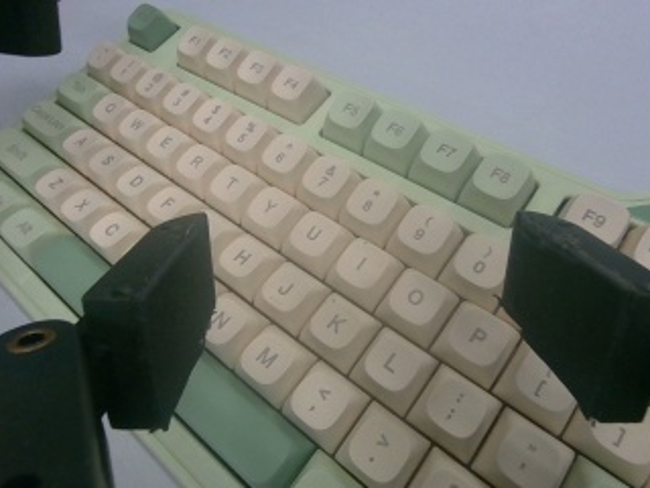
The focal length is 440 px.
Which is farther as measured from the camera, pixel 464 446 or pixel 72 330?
pixel 464 446

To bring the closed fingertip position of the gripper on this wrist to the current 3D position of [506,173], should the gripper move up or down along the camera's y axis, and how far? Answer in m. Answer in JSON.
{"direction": "up", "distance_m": 0.028}

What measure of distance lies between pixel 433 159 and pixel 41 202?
0.486 ft

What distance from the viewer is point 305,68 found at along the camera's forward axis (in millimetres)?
181

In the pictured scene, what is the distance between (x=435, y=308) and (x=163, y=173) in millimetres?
114

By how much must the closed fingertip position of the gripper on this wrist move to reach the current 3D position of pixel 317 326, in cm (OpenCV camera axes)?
(-1.2, 1.7, 1.2)

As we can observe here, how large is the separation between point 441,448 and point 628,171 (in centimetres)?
13.7

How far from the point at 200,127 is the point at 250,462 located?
11.9cm

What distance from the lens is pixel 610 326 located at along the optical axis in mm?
67

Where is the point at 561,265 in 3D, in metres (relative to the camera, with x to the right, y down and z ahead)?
(0.042, 0.004, 0.077)

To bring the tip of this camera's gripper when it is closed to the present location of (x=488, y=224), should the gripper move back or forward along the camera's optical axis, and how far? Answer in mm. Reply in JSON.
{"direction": "forward", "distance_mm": 23}

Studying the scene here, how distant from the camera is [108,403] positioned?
0.225ft

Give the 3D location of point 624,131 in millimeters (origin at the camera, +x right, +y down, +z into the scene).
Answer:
(126, -48, 184)

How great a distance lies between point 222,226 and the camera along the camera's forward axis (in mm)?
147

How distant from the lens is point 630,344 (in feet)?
0.217

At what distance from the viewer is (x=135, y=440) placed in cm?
14.1

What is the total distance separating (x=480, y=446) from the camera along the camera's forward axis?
0.107m

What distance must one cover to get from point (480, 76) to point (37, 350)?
21.2 cm

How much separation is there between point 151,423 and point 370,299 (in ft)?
0.235

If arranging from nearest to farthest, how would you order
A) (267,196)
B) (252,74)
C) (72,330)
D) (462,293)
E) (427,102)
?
(72,330)
(462,293)
(267,196)
(252,74)
(427,102)

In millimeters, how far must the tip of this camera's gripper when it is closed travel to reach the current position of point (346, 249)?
23

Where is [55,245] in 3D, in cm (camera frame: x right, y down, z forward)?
(-9.5, 0.0, 15.6)

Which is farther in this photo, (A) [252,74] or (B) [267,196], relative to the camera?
(A) [252,74]

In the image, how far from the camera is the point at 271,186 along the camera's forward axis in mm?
159

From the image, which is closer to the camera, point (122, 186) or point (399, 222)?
point (399, 222)

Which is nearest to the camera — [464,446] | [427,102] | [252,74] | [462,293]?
[464,446]

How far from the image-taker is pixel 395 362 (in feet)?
0.382
